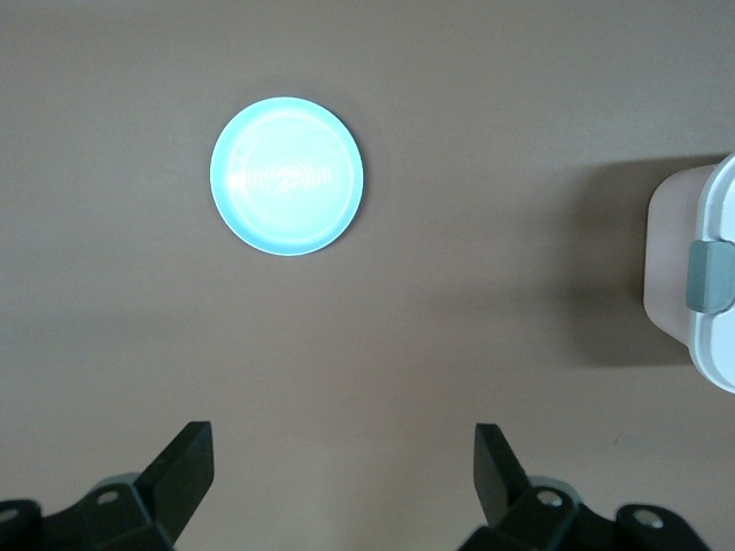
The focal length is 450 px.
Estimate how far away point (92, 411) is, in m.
0.626
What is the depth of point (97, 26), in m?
0.525
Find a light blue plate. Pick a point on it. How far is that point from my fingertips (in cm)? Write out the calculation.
Where the fingertips would meet: at (343, 448), depth ≈ 16.4 cm
Light blue plate: at (287, 163), depth ≈ 53.7 cm
Ahead = object depth - fingertip depth = 53.7 - 16.4 = 37.3 cm
Right of the fingertips ≈ -9.0 cm
Down from the fingertips ≈ -20.3 cm
Distance = √(ahead² + right² + down²) = √(37.3² + (-9.0)² + (-20.3)²) = 43.4 cm
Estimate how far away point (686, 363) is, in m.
0.565
